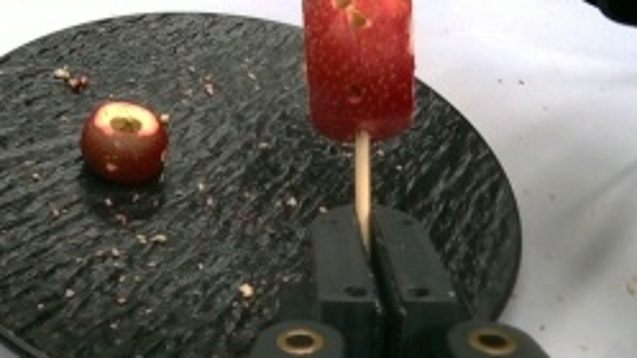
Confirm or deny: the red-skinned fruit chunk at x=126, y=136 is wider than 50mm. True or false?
False.

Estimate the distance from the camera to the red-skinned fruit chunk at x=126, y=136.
189mm.

